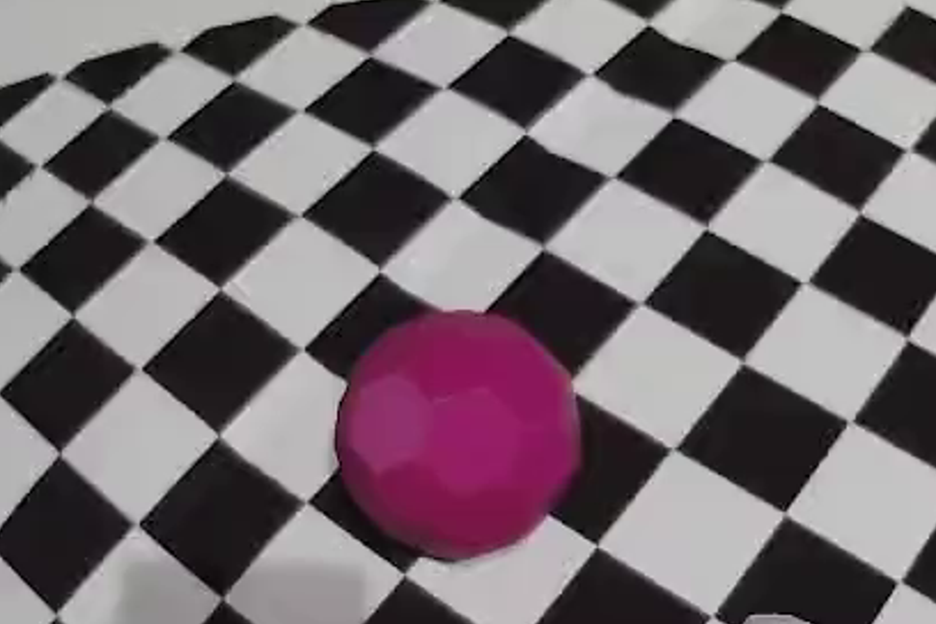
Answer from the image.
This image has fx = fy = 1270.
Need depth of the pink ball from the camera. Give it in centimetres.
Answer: About 16.1 centimetres.
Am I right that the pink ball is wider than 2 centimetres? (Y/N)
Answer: Y.
